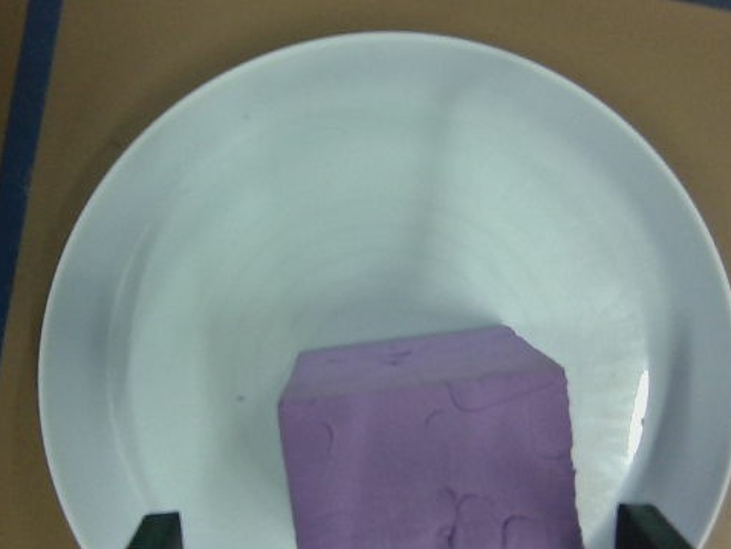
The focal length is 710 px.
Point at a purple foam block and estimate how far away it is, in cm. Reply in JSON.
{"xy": [427, 444], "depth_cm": 14.6}
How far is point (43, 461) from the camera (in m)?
0.212
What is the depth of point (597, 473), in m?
0.208
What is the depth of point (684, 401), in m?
0.203
